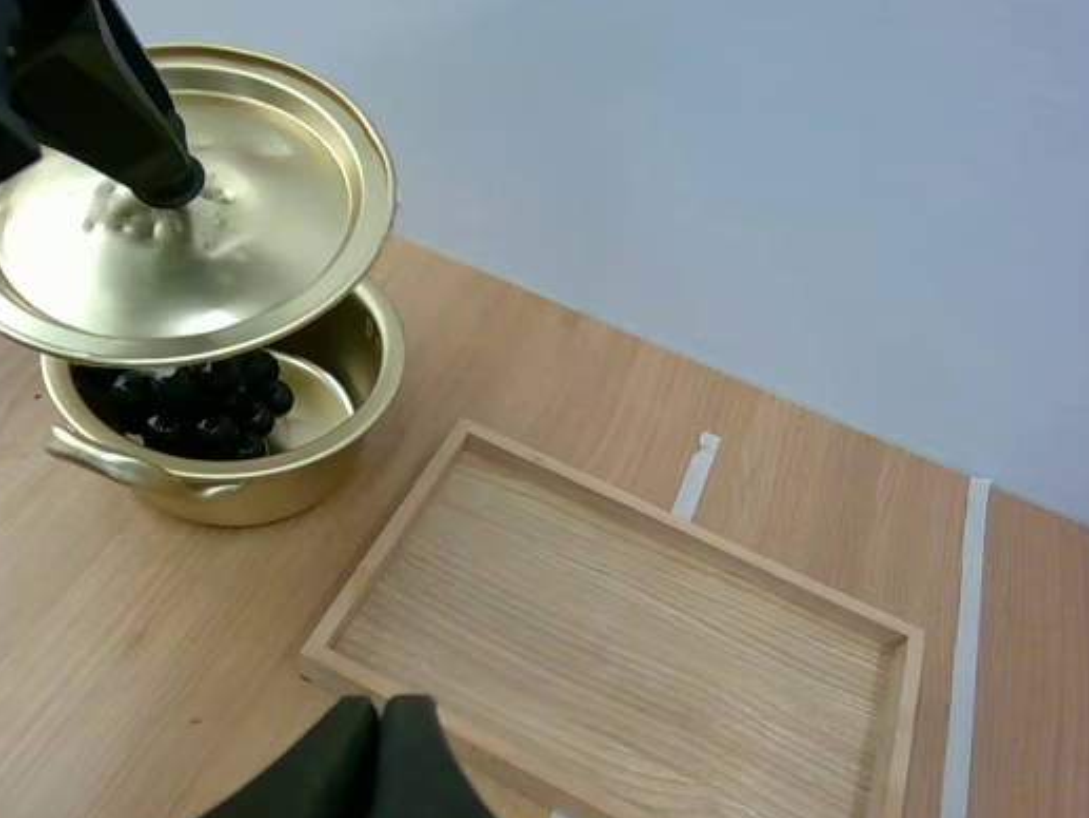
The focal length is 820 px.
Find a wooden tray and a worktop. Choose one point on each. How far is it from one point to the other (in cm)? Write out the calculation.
Wooden tray: at (607, 496), depth ≈ 42.2 cm
Worktop: at (53, 671), depth ≈ 35.2 cm
Offset across the image ≈ 26.3 cm
Depth offset = 42.2 - 35.2 = 7.0 cm
Distance = √(offset across the image² + depth offset²) = √(26.3² + 7.0²) = 27.2 cm
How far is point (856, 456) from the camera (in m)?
0.496
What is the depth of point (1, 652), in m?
0.353
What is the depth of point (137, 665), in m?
0.359
